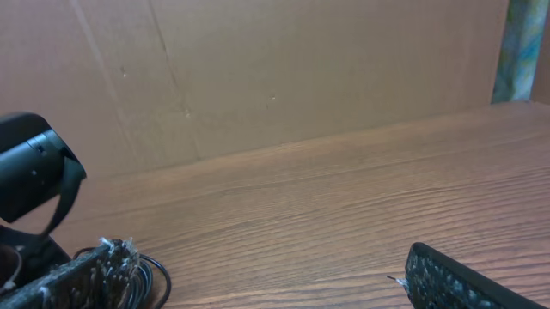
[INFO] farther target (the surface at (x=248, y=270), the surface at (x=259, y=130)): the surface at (x=259, y=130)
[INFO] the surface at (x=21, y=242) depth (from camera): 23 cm
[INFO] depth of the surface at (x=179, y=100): 59 cm
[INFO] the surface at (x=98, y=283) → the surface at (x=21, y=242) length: 23 cm
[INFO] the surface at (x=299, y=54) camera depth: 56 cm
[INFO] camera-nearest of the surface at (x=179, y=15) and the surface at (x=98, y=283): the surface at (x=98, y=283)
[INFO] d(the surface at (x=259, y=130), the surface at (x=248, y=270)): 35 cm
